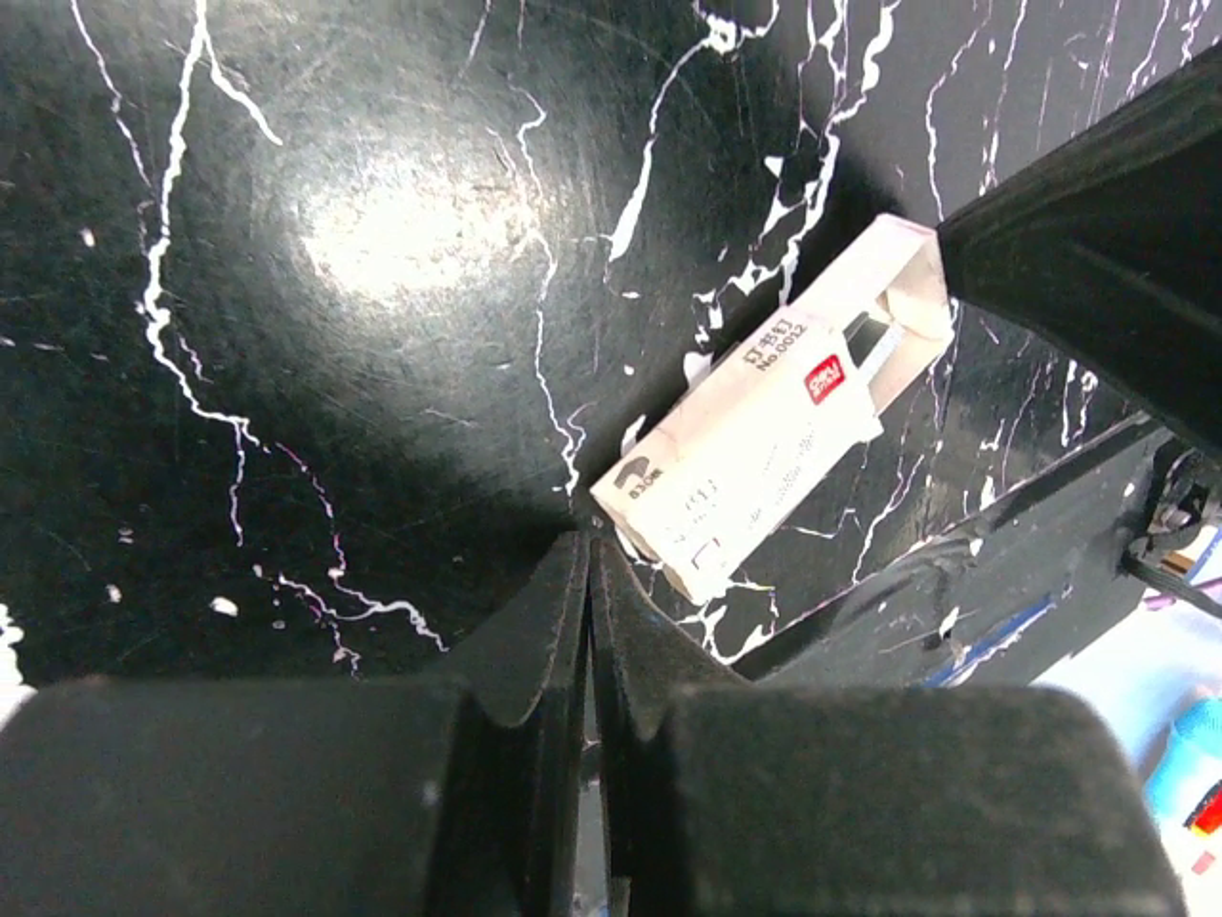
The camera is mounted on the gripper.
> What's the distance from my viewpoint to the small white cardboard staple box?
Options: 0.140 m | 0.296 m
0.140 m
